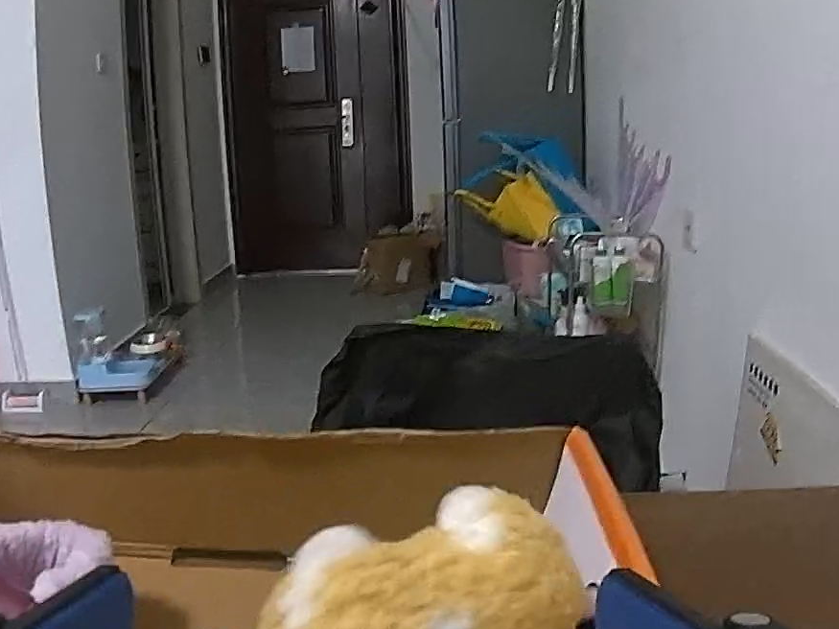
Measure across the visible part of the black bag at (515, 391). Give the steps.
Physical size ≈ 48.6 cm
Edges: (334, 356), (662, 420)
Size in the image = sqrt((662 - 334)^2 + (420 - 356)^2) = 334 px
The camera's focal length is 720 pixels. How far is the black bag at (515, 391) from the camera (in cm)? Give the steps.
Distance = focal length * physical size / size in the image = 720 * 48.6 / 334 = 104.8 cm
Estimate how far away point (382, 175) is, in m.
4.420
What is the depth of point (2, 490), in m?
0.343
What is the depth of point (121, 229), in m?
3.077
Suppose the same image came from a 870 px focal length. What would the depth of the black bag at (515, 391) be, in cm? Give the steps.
Distance = focal length * physical size / size in the image = 870 * 48.6 / 334 = 126.6 cm
